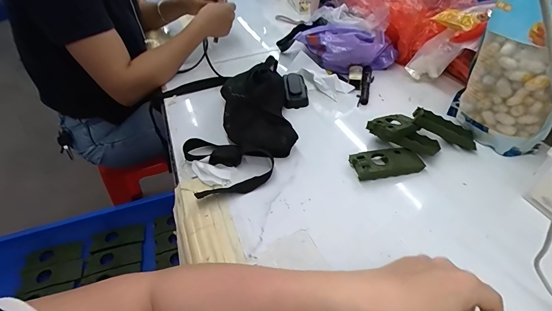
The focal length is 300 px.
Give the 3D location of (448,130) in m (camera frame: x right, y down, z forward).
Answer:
(0.278, -0.041, 0.491)

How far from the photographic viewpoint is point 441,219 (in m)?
0.40

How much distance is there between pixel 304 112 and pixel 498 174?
33.4cm

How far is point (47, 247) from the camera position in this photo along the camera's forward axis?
61.9cm

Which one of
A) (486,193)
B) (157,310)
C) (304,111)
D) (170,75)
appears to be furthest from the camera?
(170,75)

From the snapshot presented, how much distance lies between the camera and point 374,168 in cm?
44.8

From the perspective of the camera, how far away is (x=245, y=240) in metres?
0.39

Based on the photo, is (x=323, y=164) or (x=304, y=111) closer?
(x=323, y=164)

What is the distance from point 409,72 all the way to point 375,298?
549mm

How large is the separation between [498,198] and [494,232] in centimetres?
6.0

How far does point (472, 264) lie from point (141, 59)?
71.2 centimetres

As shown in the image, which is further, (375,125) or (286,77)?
(286,77)

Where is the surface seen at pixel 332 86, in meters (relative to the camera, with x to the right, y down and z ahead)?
(0.117, -0.142, 0.627)

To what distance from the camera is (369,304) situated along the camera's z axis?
0.24 meters

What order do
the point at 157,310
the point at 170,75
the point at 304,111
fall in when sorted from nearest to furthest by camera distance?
1. the point at 157,310
2. the point at 304,111
3. the point at 170,75

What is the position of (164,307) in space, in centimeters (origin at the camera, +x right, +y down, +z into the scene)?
(-9.7, 13.1, 26.3)

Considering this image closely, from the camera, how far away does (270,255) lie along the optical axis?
37.9 cm

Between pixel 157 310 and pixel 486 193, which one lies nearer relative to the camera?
pixel 157 310

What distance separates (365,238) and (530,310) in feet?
0.58

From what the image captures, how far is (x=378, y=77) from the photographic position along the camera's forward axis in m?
0.68

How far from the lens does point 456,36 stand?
548 millimetres

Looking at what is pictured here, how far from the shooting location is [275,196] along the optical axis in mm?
442

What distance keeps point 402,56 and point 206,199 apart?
54.4 cm
